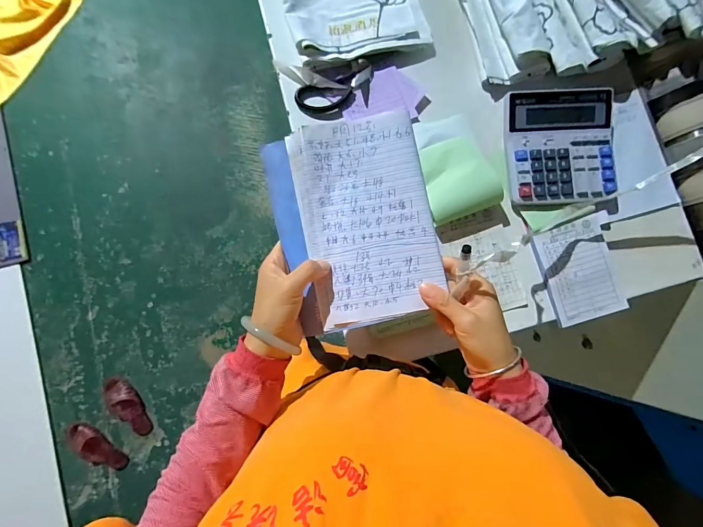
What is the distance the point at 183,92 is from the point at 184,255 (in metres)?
0.664

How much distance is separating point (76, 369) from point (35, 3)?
1422mm

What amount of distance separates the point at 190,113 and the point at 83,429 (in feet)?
3.958

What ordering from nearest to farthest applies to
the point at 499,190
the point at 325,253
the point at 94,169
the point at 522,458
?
the point at 522,458
the point at 325,253
the point at 499,190
the point at 94,169

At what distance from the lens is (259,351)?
1.042ft

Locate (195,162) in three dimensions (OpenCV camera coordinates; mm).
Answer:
(-605, -391, 1331)

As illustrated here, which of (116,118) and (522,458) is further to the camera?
(116,118)

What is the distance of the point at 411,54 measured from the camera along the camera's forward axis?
0.536m

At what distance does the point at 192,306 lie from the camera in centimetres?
128.0

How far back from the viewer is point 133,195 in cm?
130.3

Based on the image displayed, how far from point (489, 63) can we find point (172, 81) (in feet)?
4.395

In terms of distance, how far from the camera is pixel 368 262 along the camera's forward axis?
0.356 m

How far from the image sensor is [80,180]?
129.1 cm

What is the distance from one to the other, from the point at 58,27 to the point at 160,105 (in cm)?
49.5

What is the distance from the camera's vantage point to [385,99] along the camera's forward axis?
0.518m

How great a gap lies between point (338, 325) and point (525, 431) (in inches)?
7.26

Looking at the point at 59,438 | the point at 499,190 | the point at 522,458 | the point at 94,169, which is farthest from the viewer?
the point at 94,169

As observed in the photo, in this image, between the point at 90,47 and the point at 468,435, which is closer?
the point at 468,435

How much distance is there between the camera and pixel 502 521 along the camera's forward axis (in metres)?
0.189

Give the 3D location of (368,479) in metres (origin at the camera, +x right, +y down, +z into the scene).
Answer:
(0.010, 0.125, 0.199)

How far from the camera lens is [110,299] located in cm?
124.8

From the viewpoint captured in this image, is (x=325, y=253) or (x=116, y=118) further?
(x=116, y=118)

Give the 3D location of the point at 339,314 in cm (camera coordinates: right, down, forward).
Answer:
(-1.2, 5.3, 35.4)
